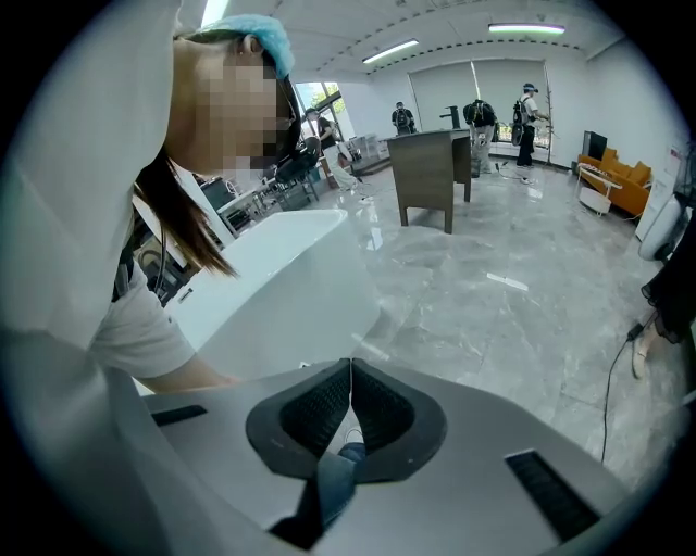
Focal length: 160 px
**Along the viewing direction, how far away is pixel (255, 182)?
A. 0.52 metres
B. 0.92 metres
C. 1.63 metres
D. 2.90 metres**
D. 2.90 metres

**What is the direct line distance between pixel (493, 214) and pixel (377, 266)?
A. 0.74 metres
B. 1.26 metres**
B. 1.26 metres

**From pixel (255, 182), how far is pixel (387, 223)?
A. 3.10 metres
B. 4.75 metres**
A. 3.10 metres

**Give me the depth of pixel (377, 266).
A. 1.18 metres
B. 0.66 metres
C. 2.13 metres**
A. 1.18 metres

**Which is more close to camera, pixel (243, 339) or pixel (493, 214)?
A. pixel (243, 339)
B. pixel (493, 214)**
A. pixel (243, 339)

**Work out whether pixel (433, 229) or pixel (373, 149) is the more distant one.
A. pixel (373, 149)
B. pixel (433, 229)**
A. pixel (373, 149)

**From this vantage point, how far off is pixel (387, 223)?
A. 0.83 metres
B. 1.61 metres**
B. 1.61 metres

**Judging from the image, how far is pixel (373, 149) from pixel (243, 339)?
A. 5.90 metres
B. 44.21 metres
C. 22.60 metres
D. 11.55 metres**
A. 5.90 metres

